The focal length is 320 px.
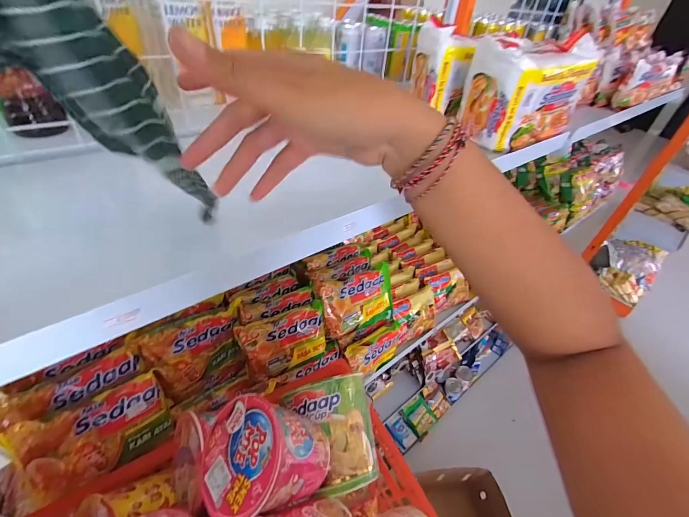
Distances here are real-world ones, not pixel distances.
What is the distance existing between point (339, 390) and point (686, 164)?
2220 mm

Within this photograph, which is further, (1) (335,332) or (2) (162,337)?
(1) (335,332)

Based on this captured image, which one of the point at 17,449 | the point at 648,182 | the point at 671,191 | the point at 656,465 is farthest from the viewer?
the point at 671,191

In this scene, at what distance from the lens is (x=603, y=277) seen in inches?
77.38

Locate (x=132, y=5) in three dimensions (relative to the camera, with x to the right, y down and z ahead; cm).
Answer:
(-33.1, -39.5, 50.5)

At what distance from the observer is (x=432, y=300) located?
2.296ft

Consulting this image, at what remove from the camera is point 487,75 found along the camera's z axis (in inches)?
17.92

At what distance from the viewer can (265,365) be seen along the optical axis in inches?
19.47

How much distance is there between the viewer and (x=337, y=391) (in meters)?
0.369

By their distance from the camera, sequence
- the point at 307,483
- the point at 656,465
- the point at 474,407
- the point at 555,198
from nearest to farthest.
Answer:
the point at 656,465
the point at 307,483
the point at 555,198
the point at 474,407

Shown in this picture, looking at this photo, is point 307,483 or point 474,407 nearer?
point 307,483

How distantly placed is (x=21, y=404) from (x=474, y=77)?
720 mm

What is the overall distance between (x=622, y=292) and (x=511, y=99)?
2148 mm

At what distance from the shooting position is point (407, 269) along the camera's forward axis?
29.25 inches

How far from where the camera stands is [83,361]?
429 mm

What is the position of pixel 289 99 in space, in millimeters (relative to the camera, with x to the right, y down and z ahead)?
(-29, -84, 171)

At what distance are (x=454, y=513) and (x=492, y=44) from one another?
1.426 m

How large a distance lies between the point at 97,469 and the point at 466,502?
1.246 meters

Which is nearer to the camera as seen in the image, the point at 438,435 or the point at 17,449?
the point at 17,449

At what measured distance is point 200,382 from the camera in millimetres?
498

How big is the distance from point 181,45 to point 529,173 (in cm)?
118.9

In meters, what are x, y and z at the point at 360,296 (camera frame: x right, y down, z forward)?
(0.029, 0.067, 0.568)

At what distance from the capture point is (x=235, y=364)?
1.749 ft
